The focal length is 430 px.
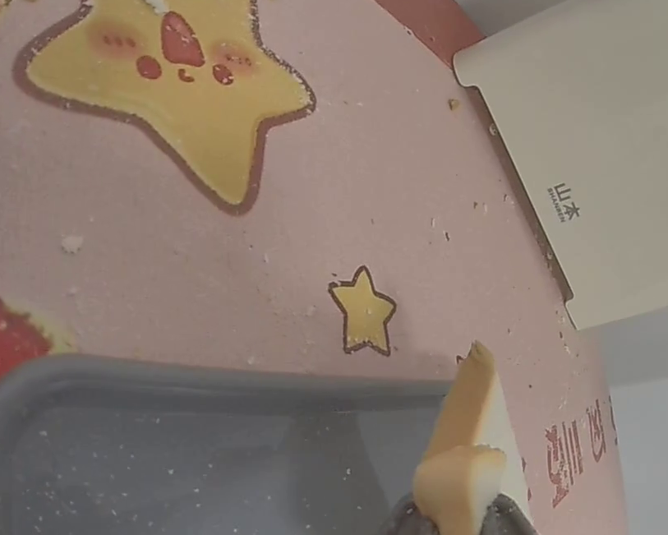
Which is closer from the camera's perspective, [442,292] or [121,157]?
[121,157]

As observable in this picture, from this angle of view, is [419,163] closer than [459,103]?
Yes

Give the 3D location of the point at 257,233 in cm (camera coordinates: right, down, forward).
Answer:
(-2.1, -0.9, 12.1)

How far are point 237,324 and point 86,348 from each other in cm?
3.7

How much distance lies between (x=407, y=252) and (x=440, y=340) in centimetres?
3.7

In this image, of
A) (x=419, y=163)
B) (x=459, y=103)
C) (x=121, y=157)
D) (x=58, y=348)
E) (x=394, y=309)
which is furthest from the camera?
(x=459, y=103)

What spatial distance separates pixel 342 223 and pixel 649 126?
0.188 meters

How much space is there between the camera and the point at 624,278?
236 millimetres

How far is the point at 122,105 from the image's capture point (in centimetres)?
10.1

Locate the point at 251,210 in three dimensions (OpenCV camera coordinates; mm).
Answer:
(-23, -15, 121)

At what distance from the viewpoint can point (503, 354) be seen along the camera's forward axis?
0.670ft

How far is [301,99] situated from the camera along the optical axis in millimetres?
147

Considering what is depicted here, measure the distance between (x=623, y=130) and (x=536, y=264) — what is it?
0.342ft

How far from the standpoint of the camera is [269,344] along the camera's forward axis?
0.113 metres

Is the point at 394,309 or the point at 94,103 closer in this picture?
the point at 94,103

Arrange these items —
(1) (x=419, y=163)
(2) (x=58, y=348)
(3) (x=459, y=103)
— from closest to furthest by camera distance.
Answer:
(2) (x=58, y=348), (1) (x=419, y=163), (3) (x=459, y=103)

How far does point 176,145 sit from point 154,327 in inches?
1.85

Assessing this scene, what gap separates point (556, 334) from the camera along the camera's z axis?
27.3 cm

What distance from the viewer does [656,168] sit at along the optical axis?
199 millimetres

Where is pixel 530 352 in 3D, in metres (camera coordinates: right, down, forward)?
(0.112, 0.050, 0.232)

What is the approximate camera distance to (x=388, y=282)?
0.154 meters

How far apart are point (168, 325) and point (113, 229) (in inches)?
0.95

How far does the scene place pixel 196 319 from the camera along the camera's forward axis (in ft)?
0.333
